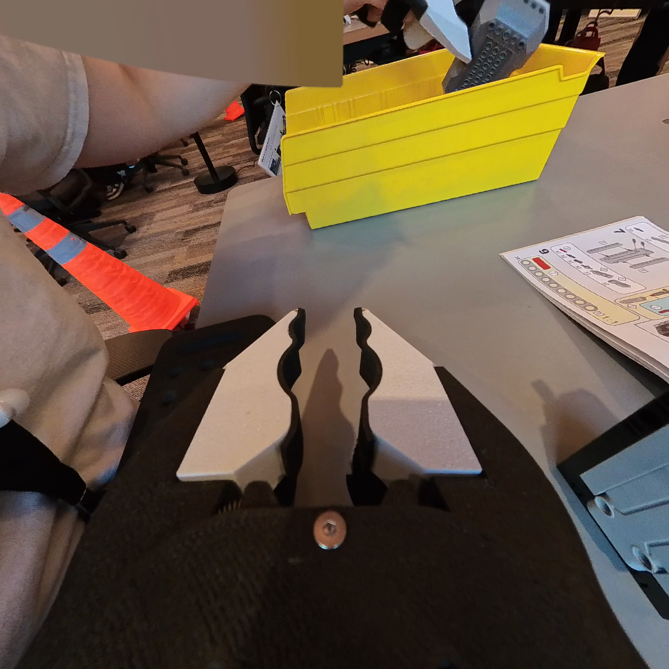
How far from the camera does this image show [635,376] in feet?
0.540

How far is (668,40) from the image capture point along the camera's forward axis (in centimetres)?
161.3

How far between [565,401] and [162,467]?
0.655 feet

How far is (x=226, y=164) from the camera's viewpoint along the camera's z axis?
112.38 inches

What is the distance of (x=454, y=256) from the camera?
0.262m

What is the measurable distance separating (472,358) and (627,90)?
582 millimetres

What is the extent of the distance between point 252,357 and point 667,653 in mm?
184

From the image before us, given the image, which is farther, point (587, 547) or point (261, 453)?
point (587, 547)

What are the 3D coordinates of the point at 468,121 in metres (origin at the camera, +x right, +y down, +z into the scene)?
(0.124, -0.197, 0.259)

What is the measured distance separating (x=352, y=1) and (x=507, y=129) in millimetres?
203

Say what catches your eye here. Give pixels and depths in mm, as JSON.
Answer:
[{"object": "grey table", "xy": [434, 289], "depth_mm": 240}, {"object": "open instruction booklet", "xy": [597, 282], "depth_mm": 208}, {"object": "bin", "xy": [416, 163], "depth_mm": 286}, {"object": "orange cone", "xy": [108, 278], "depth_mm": 1088}]

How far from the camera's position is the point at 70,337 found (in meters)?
0.192

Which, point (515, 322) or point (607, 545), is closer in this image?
point (607, 545)

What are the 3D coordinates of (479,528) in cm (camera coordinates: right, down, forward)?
(2.8, 3.7, 5.4)

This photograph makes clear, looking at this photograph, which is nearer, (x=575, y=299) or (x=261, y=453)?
(x=261, y=453)

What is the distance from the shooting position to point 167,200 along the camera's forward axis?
2.479 m

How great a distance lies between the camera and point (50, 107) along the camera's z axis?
0.234 metres

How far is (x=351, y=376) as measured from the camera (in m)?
0.201
